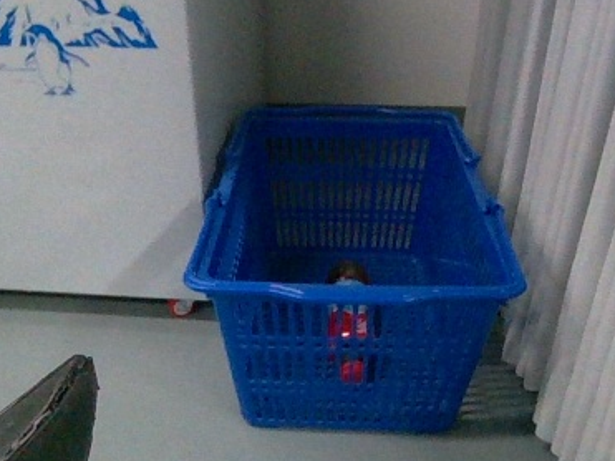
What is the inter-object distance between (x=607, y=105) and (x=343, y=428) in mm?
460

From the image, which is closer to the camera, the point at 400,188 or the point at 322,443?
the point at 322,443

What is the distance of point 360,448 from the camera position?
764 millimetres

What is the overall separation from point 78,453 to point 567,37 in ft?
2.224

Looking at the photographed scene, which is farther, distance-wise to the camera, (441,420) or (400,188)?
(400,188)

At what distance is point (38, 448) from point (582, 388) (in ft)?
2.200

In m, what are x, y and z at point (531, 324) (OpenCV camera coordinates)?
(0.267, 0.112, 0.788)

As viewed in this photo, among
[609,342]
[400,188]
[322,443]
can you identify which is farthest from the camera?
[400,188]

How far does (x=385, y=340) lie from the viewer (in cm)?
71.0

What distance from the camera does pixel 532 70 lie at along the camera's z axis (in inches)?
32.21

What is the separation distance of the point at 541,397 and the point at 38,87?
68.9 cm

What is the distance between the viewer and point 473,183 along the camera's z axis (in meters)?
0.819

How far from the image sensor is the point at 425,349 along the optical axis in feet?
2.335

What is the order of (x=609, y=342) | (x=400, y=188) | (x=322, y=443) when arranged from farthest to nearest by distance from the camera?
1. (x=400, y=188)
2. (x=322, y=443)
3. (x=609, y=342)

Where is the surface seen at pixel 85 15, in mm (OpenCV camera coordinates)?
(-244, -236, 721)

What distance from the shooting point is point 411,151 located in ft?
3.322

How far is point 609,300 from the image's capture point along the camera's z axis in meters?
0.598

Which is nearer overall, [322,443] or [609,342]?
[609,342]

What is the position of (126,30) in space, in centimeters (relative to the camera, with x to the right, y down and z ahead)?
(-20.0, -22.1, 72.8)

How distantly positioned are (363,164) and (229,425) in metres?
0.448

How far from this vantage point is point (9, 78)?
2.510 ft

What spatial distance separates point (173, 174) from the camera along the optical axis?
0.826 meters

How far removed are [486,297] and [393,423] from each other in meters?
0.231
